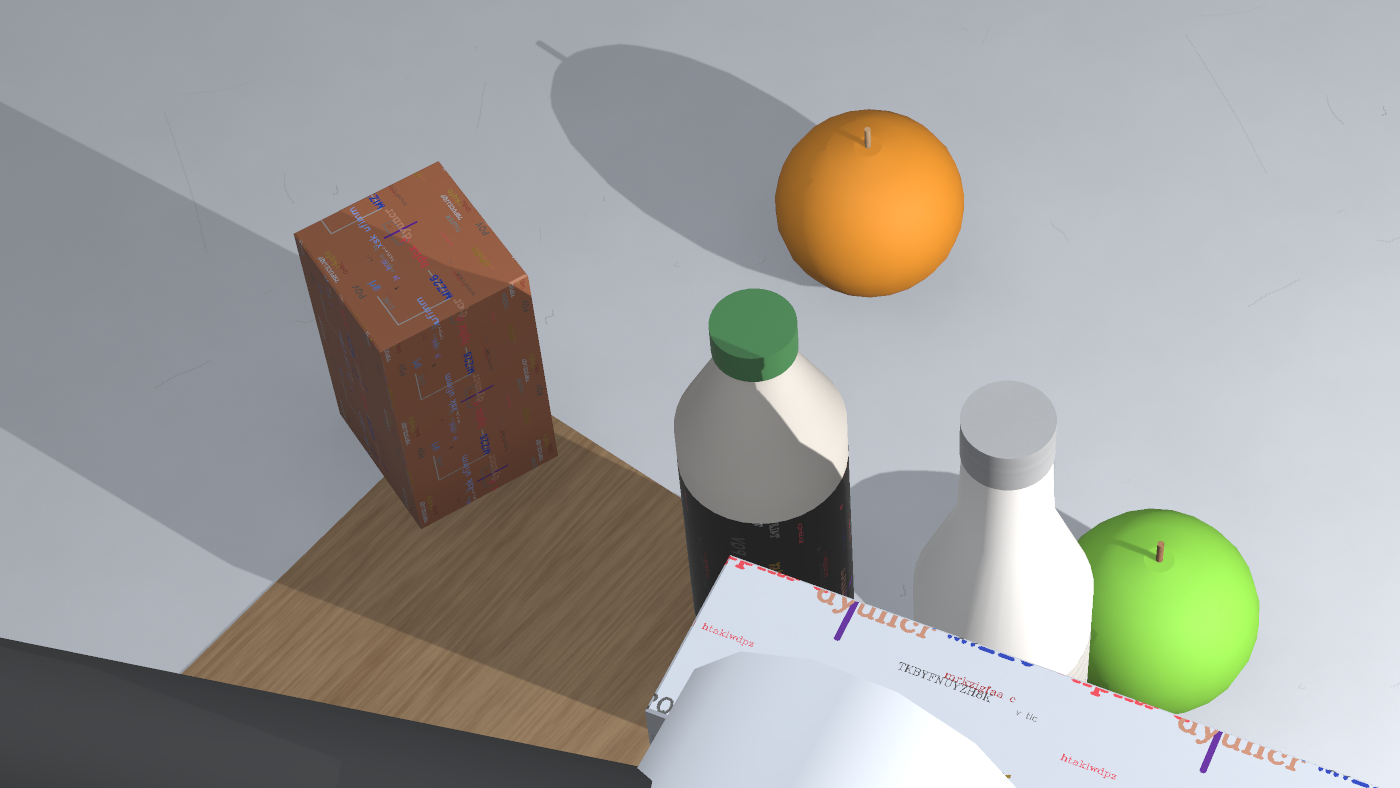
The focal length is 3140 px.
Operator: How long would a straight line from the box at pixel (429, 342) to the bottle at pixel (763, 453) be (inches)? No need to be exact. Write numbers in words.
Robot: Six inches
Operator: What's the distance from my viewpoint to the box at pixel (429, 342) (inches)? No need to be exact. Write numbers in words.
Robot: Forty-six inches
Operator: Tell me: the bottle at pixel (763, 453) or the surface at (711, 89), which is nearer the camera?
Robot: The bottle at pixel (763, 453)
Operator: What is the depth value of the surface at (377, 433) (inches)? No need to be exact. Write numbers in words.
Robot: Forty-eight inches
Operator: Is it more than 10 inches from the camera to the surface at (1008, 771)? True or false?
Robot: True
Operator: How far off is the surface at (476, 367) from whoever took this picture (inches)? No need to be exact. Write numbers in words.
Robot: Forty-seven inches
